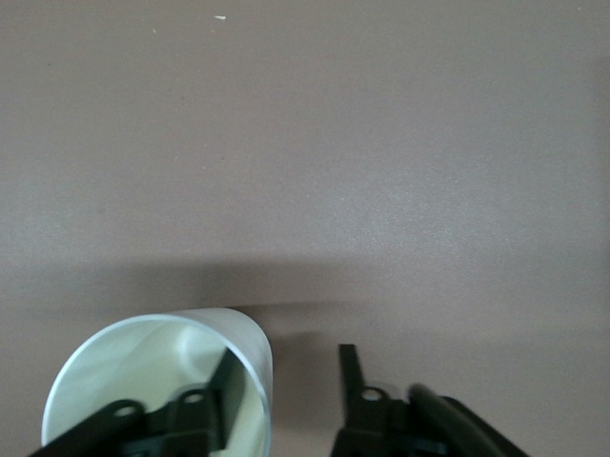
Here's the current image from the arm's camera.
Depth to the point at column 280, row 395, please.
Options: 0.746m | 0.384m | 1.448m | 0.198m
0.198m
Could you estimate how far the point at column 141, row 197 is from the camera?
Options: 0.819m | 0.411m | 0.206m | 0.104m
0.206m
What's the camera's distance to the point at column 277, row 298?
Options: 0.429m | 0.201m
0.201m
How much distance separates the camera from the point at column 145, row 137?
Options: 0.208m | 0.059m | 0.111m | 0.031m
0.208m
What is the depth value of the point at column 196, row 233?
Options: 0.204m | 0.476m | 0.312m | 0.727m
0.204m
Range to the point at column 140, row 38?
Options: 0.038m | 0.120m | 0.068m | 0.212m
0.212m
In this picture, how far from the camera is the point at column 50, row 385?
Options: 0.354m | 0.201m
0.201m
